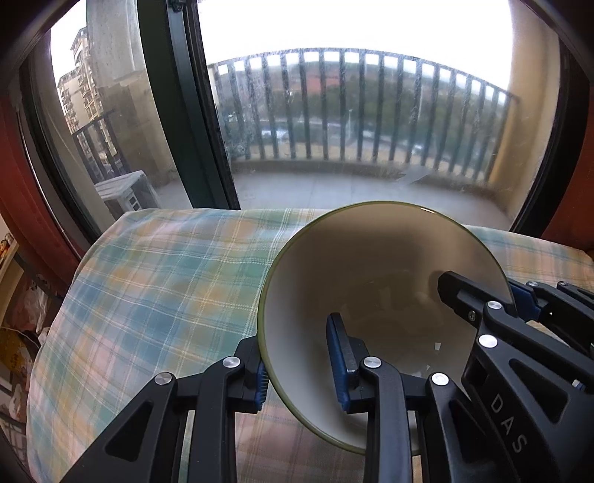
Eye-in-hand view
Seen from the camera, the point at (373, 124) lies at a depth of 32.4 cm.
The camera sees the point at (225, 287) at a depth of 20.7 cm.
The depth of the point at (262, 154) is 41.6 cm.
